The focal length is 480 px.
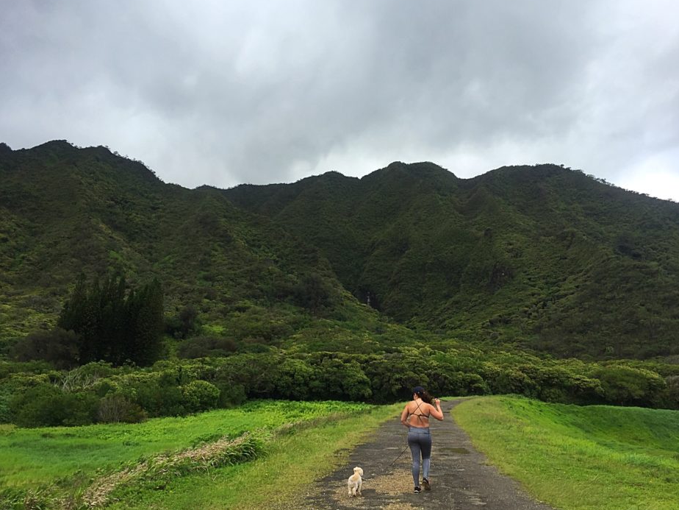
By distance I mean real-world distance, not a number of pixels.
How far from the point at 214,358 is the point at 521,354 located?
4520 centimetres

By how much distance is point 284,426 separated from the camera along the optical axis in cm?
2021

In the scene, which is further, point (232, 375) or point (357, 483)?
point (232, 375)

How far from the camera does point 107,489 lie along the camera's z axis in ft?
32.1

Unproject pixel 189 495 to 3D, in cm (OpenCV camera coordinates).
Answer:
(-299, 478, 962)

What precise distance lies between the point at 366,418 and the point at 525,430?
778 cm

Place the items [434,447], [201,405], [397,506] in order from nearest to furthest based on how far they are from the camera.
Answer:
[397,506]
[434,447]
[201,405]

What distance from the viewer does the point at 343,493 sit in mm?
9432

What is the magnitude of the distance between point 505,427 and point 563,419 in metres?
18.5

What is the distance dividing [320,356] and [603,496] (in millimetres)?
36560

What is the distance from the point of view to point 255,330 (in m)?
71.6

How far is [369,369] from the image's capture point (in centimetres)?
4386

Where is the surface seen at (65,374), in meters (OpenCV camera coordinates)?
(-21.67, 9.46, 38.20)

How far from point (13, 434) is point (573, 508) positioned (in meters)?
23.7

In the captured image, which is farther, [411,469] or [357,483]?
[411,469]

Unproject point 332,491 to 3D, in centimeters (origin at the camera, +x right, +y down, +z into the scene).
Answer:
(-14, 470, 963)

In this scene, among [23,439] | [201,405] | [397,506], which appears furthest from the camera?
[201,405]

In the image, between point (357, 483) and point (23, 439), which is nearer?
point (357, 483)

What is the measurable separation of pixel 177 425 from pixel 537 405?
92.1 ft

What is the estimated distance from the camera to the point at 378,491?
9.67 m

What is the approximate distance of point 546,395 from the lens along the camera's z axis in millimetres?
46941

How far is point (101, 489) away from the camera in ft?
32.3

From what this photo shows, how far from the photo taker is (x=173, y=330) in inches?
2806
